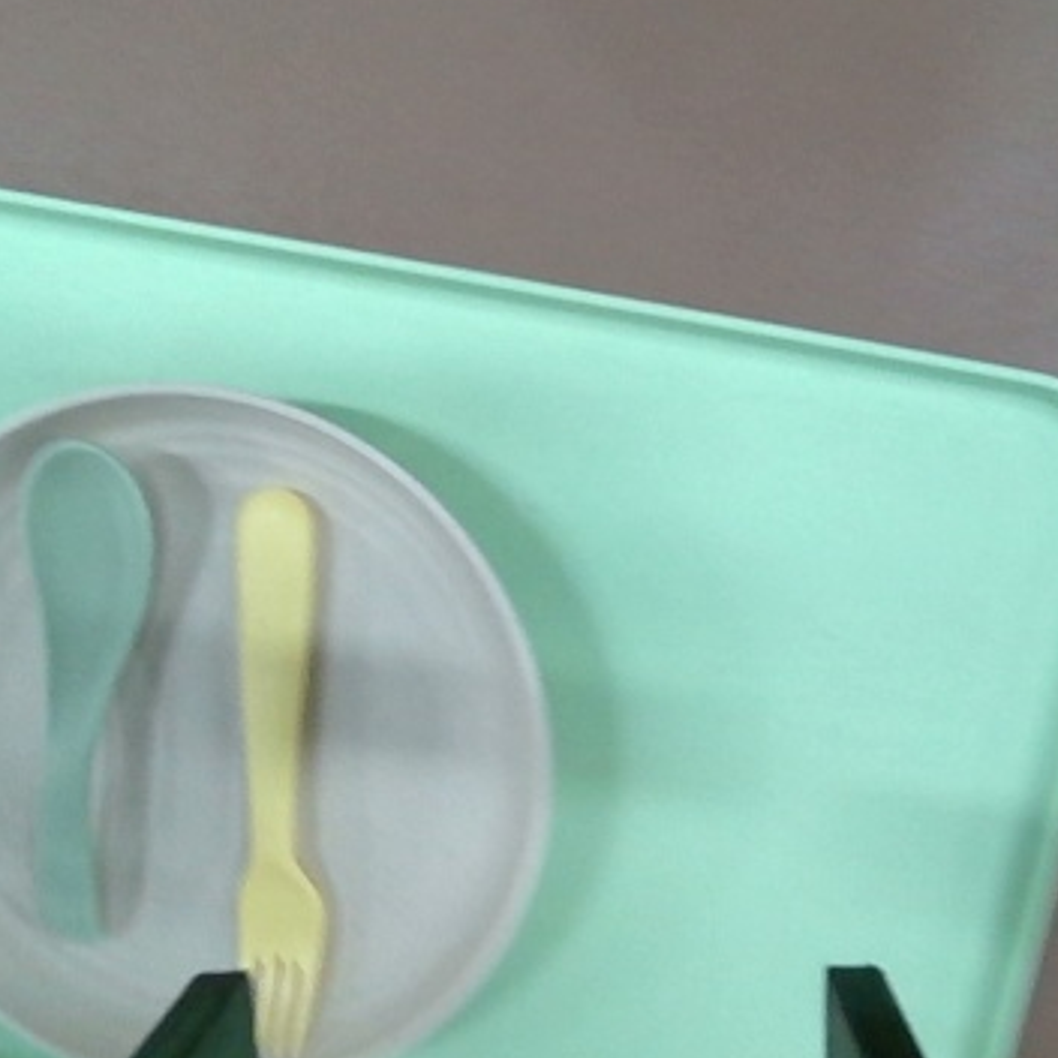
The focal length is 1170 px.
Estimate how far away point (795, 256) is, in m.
0.304
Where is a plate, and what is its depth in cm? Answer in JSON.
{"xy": [425, 773], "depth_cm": 32.7}
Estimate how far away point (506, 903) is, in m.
0.329
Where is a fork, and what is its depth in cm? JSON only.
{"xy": [281, 906], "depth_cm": 33.2}
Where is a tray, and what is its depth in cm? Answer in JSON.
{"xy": [822, 575], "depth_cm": 31.2}
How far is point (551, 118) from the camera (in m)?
0.305
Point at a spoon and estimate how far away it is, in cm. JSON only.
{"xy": [91, 533], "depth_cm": 31.2}
